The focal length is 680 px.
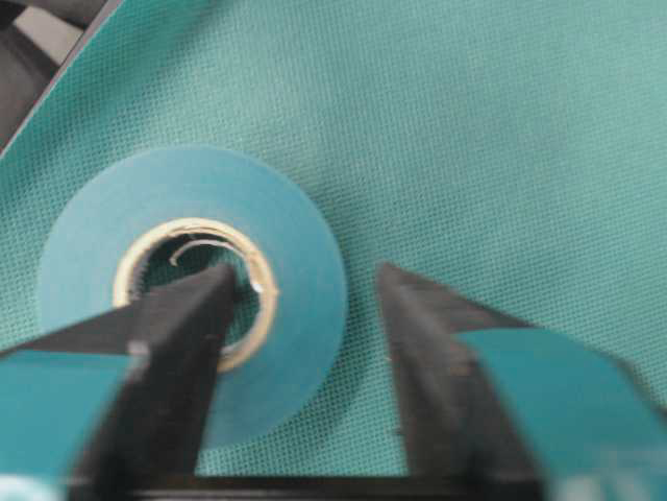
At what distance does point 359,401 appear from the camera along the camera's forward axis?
18.1 cm

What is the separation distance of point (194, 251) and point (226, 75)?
4.6cm

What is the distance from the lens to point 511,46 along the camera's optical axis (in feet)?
0.609

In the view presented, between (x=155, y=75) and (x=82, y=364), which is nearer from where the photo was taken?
(x=82, y=364)

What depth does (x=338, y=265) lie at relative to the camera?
161mm

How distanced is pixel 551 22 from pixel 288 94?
76 mm

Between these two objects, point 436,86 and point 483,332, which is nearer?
point 483,332

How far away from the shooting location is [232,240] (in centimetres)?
15.8

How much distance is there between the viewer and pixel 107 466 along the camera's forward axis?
8.3 cm

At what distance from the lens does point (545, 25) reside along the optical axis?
0.612ft

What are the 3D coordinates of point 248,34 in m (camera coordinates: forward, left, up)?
(0.177, 0.021, 0.059)

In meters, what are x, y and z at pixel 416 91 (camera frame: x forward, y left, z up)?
(0.182, -0.024, 0.045)

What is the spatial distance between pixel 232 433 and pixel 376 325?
1.91 inches

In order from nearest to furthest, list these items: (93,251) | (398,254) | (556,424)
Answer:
(556,424) → (93,251) → (398,254)

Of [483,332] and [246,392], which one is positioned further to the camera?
[246,392]

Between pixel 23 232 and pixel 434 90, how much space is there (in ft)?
0.369

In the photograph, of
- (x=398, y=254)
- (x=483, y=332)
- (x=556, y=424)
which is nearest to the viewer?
(x=556, y=424)

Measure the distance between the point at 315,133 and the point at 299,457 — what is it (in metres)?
0.086

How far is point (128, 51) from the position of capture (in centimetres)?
16.9

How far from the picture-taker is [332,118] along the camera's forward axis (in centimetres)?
17.9

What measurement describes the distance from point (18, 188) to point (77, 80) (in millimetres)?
30

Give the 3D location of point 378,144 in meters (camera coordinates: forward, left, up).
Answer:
(0.181, -0.013, 0.031)

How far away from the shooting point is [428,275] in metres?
0.183
